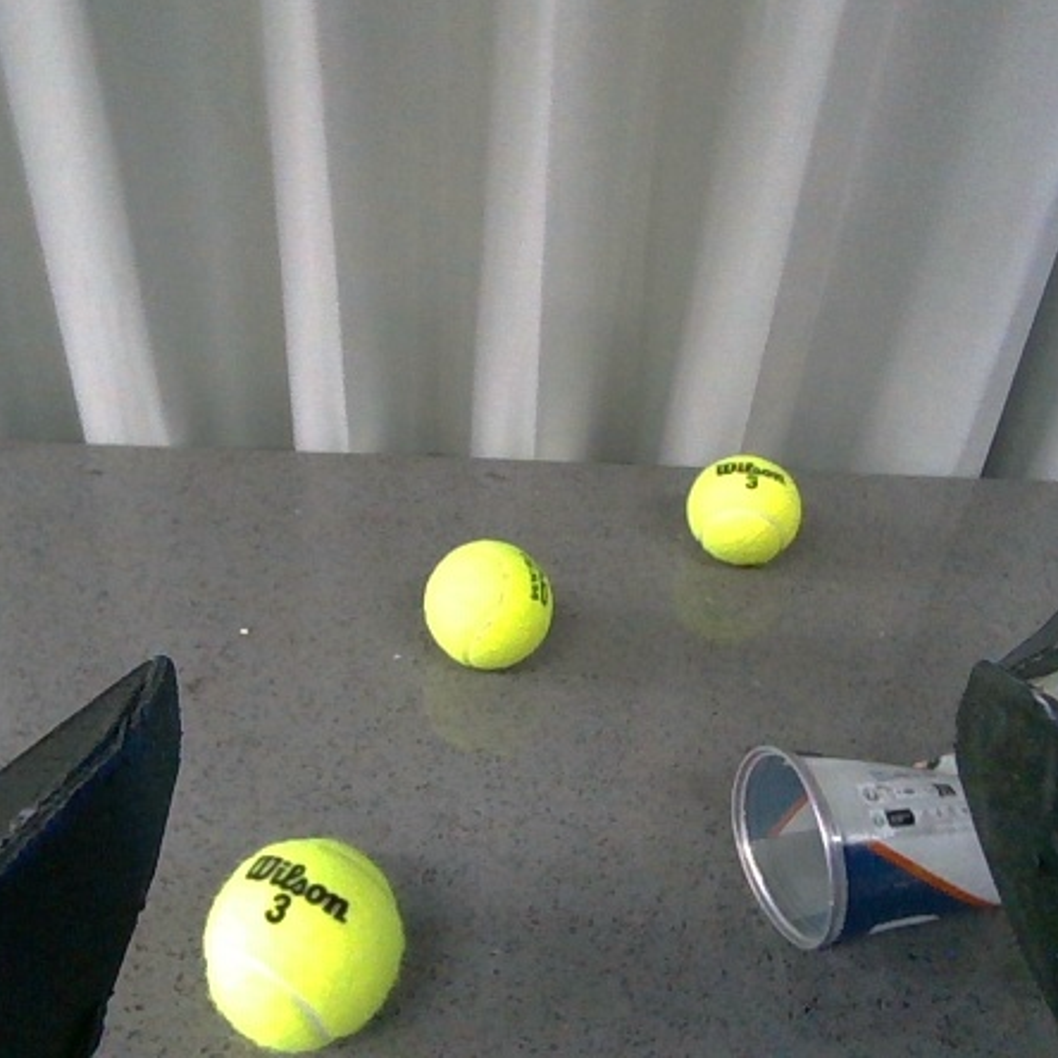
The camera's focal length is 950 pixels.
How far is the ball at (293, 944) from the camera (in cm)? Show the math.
Actual size ≈ 6.9 cm
Endpoints: (203, 944), (406, 944)
Size in pixels = 406 − 203 = 203 px
Depth = focal length × actual size ÷ size in pixels = 950 × 6.9 ÷ 203 = 32.3 cm
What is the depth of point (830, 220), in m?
0.62
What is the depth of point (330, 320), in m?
0.64
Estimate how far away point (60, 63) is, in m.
0.55
